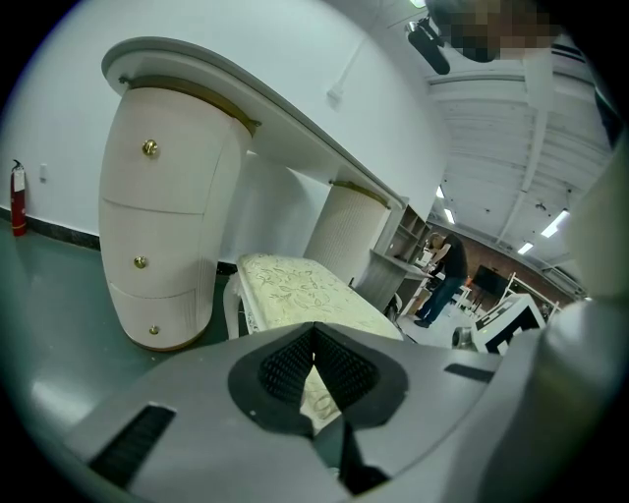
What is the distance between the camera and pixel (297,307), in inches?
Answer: approx. 8.8 inches
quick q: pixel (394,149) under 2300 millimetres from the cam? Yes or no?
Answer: yes
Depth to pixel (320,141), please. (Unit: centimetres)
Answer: approx. 31.5 centimetres
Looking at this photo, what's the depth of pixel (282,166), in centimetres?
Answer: approx. 76.0 centimetres
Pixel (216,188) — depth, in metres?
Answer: approx. 0.304 metres
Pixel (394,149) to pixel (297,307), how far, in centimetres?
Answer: approx. 149.9 centimetres
